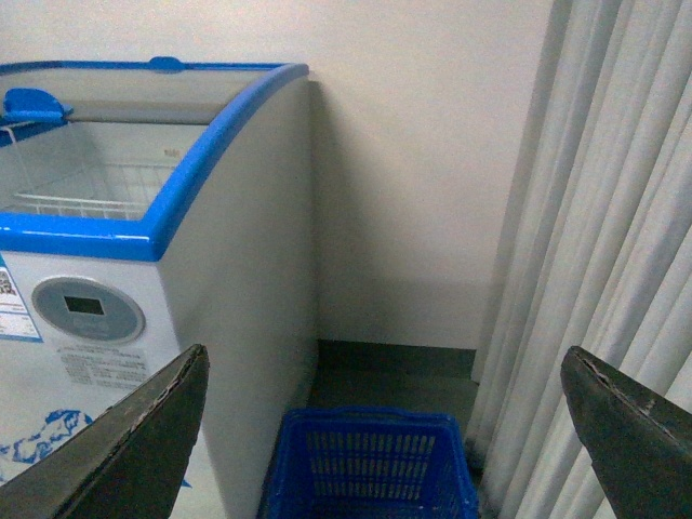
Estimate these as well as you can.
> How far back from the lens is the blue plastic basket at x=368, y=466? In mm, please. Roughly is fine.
843
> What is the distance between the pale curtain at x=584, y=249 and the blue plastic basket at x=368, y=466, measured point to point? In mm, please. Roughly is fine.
591
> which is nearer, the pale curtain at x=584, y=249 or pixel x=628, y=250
pixel x=628, y=250
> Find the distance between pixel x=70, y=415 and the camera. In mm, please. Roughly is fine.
467
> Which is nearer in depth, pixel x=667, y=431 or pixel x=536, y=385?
pixel x=667, y=431
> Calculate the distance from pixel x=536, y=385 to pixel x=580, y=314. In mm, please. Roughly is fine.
162
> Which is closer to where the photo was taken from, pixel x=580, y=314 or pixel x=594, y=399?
pixel x=594, y=399
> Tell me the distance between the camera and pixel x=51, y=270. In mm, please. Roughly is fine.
360
